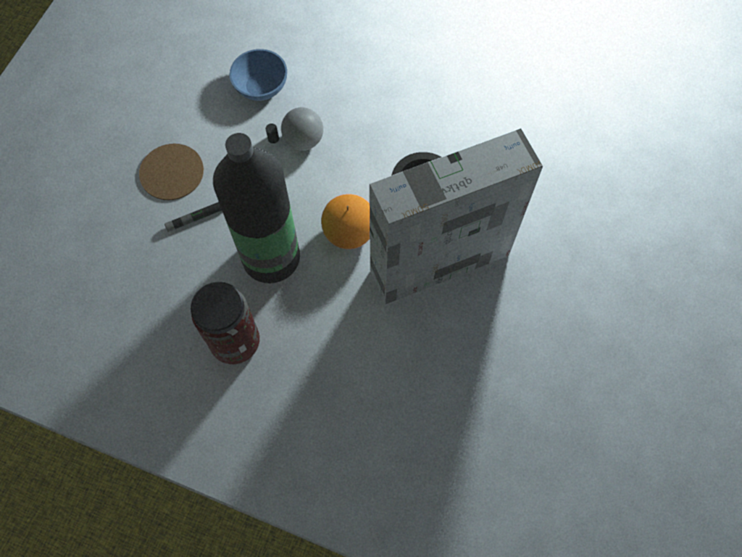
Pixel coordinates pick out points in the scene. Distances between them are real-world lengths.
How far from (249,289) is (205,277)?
70mm

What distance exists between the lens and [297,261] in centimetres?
116.9

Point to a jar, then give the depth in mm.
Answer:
[224,323], 994 mm

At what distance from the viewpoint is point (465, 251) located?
109.5cm

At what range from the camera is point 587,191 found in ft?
4.031

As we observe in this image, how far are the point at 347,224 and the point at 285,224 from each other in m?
0.120

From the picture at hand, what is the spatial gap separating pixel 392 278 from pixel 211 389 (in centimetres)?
30.0

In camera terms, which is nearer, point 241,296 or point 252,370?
point 241,296

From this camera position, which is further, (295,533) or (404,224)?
(295,533)

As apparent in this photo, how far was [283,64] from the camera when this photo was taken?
4.201 ft

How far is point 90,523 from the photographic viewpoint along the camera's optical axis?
5.829ft

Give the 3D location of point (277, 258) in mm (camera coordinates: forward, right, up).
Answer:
(1099, -131, 28)

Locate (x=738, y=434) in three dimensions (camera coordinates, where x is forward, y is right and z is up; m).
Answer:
(1.082, 0.503, -0.214)

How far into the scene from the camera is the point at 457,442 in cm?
107.9

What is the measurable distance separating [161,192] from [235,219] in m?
0.292

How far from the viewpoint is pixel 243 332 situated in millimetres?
1032

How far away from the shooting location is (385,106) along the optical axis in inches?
50.82

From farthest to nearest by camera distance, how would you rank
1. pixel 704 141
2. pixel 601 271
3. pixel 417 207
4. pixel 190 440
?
pixel 704 141 → pixel 601 271 → pixel 190 440 → pixel 417 207

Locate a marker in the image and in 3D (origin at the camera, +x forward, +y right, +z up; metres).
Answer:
(193,217), at (1.199, -0.270, 0.093)
